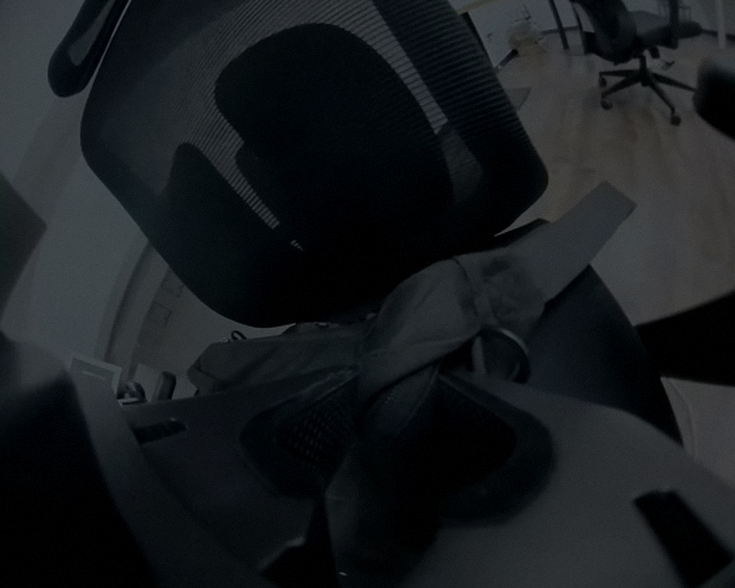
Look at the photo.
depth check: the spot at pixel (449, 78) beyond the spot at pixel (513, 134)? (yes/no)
no
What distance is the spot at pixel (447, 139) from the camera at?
0.124 m
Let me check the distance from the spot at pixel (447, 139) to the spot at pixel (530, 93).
1.718 m
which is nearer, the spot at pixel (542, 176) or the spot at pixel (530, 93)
the spot at pixel (542, 176)
